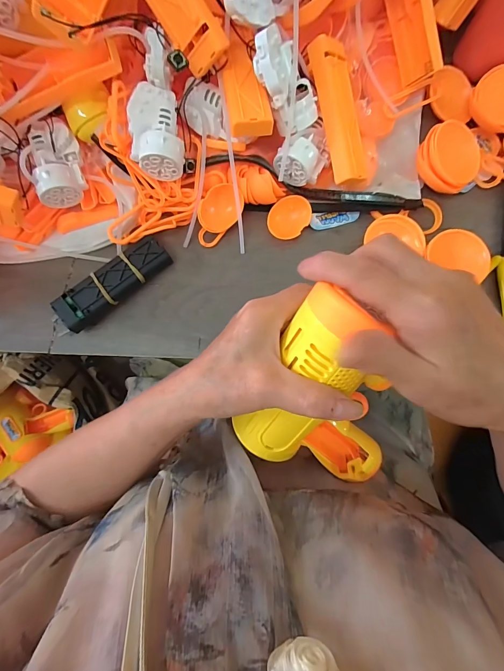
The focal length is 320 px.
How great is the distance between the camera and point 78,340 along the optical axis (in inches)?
11.92

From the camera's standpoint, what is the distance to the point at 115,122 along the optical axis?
0.847 feet

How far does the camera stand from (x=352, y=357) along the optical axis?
5.78 inches

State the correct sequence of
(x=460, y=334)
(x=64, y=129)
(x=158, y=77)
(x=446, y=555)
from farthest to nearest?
(x=64, y=129)
(x=158, y=77)
(x=446, y=555)
(x=460, y=334)

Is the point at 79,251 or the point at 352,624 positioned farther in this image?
the point at 79,251

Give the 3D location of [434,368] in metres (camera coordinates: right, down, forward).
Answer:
(0.085, 0.015, 0.150)

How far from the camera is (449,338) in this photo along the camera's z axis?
0.148 metres

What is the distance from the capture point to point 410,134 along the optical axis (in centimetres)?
31.3

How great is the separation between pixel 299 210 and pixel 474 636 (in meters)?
0.302

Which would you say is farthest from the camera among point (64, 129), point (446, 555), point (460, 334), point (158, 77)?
point (64, 129)

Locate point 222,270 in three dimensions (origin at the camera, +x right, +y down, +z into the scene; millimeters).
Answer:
(-28, -63, 311)

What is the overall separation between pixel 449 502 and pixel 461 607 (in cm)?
45.8

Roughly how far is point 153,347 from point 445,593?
262mm

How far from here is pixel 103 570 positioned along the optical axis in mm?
169

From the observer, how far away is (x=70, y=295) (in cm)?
28.4

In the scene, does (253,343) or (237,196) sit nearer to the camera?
(253,343)

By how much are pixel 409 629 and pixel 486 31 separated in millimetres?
453

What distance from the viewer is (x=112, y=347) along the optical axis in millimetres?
300

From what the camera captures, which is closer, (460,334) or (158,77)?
(460,334)

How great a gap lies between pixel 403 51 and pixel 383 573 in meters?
0.406

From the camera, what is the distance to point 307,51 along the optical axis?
0.263 meters

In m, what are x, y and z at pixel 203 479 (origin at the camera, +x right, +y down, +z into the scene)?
(-0.033, 0.099, 0.221)

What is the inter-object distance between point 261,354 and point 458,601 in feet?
0.524
